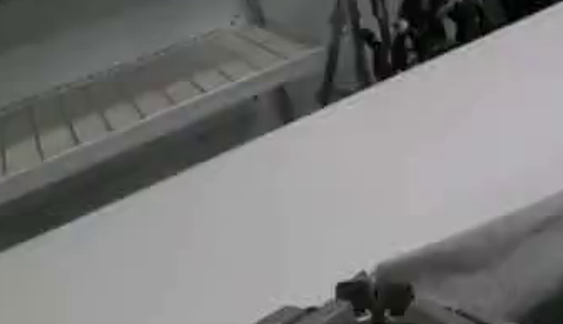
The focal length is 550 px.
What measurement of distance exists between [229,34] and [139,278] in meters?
0.935

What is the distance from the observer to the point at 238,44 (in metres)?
1.256

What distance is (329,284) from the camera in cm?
40.9

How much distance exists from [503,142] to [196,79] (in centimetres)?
73.3

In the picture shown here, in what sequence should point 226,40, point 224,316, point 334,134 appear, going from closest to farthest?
point 224,316, point 334,134, point 226,40

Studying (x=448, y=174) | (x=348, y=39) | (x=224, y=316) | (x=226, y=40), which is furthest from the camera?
(x=226, y=40)

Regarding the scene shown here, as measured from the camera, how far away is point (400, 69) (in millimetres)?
1276

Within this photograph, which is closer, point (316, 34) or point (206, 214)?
point (206, 214)

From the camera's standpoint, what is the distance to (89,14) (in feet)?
4.070

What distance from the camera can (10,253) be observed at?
0.579 meters

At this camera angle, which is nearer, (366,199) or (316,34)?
(366,199)

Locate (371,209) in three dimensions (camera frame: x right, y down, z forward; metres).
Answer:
(0.080, 0.041, 0.478)

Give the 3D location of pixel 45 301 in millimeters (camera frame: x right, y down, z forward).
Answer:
(-198, 118, 490)

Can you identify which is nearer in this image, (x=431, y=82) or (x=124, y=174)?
(x=431, y=82)

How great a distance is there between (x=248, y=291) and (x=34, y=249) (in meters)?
0.258

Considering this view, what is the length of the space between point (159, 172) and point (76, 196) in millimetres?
194

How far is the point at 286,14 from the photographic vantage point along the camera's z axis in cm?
138.9

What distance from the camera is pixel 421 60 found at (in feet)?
4.145

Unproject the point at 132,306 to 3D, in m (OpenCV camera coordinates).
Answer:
(-0.117, 0.115, 0.453)

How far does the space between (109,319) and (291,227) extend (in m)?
0.162

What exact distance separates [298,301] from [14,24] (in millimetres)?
1036

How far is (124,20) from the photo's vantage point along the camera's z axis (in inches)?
50.15

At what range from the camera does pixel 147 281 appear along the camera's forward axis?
0.476 metres
